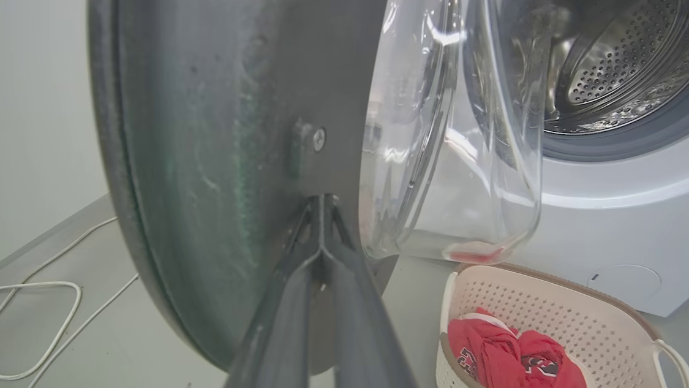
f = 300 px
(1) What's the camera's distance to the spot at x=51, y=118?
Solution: 694 millimeters or so.
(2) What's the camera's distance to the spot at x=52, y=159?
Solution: 733 millimeters or so.
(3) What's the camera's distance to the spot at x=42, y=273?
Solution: 713 millimeters or so.
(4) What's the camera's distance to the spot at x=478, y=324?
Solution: 563 millimeters or so.
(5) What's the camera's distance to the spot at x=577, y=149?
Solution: 502 millimeters or so.
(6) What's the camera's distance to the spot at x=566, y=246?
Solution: 589 millimeters or so.
